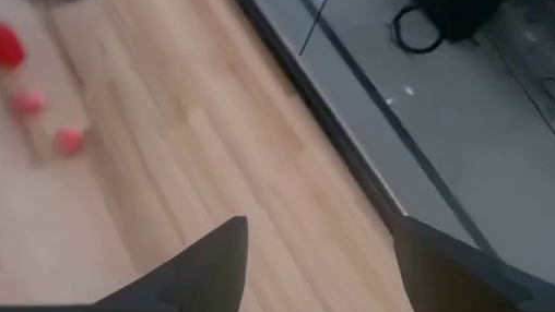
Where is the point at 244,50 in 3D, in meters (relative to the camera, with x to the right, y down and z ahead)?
(-0.046, -0.147, 0.502)

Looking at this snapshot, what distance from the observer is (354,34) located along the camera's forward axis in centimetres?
195.3

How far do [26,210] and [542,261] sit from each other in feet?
6.902

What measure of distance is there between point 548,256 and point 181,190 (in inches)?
80.03

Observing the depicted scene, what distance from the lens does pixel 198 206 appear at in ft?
1.259

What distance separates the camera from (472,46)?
225.3 cm

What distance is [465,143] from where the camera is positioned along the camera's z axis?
1.852m

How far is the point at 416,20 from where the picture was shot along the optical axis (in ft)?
7.039

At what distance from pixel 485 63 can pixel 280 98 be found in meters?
2.246

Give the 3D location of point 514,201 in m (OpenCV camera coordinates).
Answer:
(1.235, 0.236, 1.779)

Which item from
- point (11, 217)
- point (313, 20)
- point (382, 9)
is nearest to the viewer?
point (11, 217)

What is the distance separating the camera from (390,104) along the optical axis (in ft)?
5.907

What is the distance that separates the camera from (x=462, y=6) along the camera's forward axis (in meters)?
2.050

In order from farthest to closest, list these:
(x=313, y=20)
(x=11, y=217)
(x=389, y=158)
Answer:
(x=313, y=20) > (x=389, y=158) > (x=11, y=217)

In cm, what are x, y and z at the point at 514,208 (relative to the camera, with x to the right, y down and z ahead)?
(122.1, 27.3, 175.7)

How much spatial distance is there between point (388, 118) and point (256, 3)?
1.356 meters

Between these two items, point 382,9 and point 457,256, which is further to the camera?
point 382,9

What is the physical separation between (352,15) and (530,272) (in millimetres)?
1620

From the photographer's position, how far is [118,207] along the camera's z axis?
0.359 meters

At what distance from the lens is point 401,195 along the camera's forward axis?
5.154 feet

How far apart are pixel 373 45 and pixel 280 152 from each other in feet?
5.628

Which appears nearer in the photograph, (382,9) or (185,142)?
(185,142)

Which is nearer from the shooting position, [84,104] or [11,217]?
[11,217]
